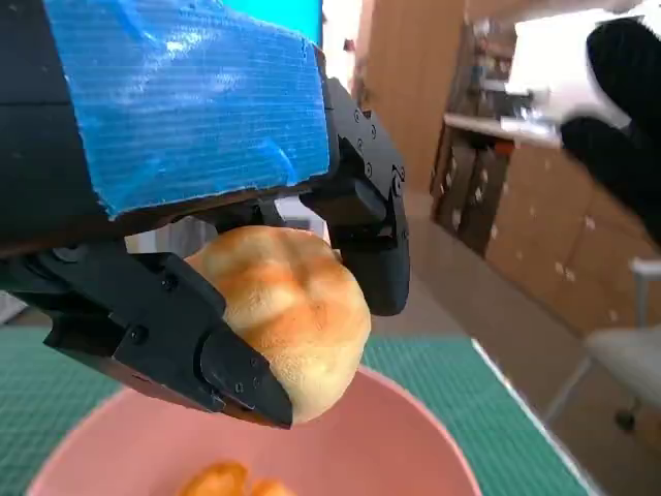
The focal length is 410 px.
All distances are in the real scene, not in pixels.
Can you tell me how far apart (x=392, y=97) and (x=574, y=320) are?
2.541 meters

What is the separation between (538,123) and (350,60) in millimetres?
1742

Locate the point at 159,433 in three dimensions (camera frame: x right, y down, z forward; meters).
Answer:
(-0.096, 0.104, 0.228)

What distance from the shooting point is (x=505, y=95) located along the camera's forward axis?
302.1 centimetres

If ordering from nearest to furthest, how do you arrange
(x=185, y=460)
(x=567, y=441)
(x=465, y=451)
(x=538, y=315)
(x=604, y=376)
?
1. (x=185, y=460)
2. (x=465, y=451)
3. (x=567, y=441)
4. (x=604, y=376)
5. (x=538, y=315)

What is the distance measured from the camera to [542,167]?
2.204m

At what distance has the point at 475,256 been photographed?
279.5cm

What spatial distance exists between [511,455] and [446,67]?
3824mm

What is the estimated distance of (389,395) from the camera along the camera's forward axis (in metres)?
0.252

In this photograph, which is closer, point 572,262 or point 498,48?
point 572,262

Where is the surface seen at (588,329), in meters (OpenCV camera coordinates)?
(1.212, 0.367, 1.879)

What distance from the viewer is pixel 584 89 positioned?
2432mm

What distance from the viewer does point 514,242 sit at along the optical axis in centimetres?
237.3

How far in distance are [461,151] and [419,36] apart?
46.84 inches

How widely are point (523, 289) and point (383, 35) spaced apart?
2.516 metres

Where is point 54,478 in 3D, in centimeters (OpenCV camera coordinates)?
(-11.6, 9.7, 17.0)

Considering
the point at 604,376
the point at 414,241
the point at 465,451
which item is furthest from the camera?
the point at 414,241

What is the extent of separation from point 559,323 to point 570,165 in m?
0.802

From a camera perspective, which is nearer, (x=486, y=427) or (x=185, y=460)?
(x=185, y=460)

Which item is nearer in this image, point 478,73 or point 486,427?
point 486,427

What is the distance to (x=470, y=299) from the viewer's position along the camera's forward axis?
2.203 m

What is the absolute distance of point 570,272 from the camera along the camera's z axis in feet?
6.529

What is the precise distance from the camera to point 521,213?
2.333 metres
